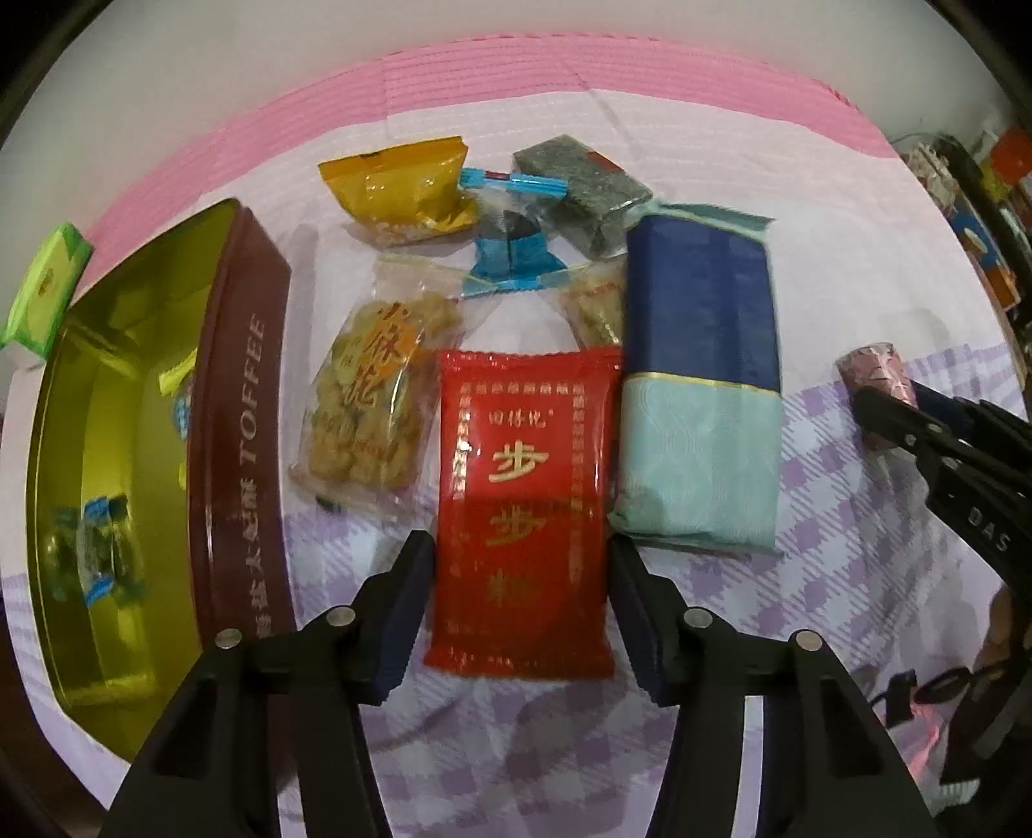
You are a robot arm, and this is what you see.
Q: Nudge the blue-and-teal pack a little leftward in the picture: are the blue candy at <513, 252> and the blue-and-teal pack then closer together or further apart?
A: Closer together.
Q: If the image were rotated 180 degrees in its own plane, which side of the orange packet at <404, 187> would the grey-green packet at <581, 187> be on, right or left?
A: Left.
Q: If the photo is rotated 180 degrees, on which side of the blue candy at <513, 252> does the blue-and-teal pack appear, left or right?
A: Left.
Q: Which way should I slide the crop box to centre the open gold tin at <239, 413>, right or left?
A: Left.
